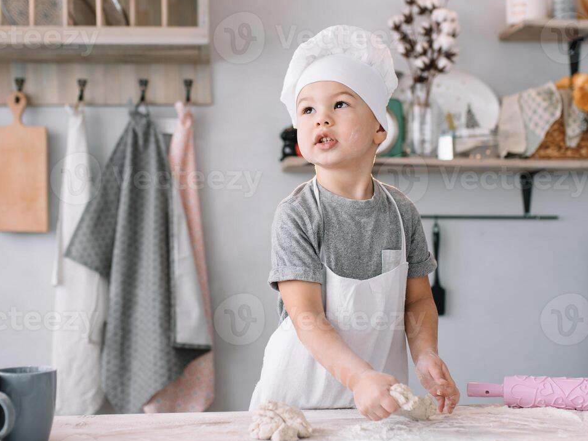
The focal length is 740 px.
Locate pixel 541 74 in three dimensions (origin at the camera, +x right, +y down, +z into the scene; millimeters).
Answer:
(747, -442, 2237)

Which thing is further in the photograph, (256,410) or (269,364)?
(269,364)

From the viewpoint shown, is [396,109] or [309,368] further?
[396,109]

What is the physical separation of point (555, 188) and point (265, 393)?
1.44 meters

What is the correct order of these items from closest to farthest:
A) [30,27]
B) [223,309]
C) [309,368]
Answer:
[309,368] < [30,27] < [223,309]

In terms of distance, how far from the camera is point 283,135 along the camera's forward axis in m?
2.03

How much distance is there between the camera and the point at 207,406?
2.03 m

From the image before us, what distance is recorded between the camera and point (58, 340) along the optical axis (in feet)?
6.45

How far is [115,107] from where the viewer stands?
2084 millimetres

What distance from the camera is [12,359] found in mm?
2056

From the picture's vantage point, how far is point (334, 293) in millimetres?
1094

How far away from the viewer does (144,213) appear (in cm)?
200

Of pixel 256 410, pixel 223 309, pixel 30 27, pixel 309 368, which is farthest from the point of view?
pixel 223 309

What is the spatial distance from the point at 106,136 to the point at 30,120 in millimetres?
214

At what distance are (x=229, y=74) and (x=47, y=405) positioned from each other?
1.50m

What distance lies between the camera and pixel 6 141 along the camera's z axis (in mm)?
2018

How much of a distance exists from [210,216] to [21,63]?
68 cm

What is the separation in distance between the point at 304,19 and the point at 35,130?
83 centimetres

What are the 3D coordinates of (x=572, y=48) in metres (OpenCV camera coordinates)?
(0.84, -0.52, 2.23)

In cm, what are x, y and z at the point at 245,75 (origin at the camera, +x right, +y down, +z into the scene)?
(-14, -42, 213)

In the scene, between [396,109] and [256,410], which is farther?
[396,109]

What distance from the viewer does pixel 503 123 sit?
6.93 feet

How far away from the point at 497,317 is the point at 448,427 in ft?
4.70
